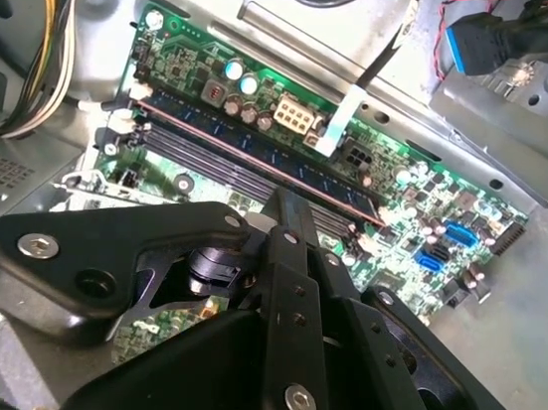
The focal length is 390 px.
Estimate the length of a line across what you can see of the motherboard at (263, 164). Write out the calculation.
Physical span ≈ 24.1 cm
Edge pixels: (122, 85), (488, 290)
Span in the image = √((488 − 122)² + (290 − 85)²) = 420 px
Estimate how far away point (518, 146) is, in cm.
13.7
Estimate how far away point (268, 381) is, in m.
0.063
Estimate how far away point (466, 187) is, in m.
0.226
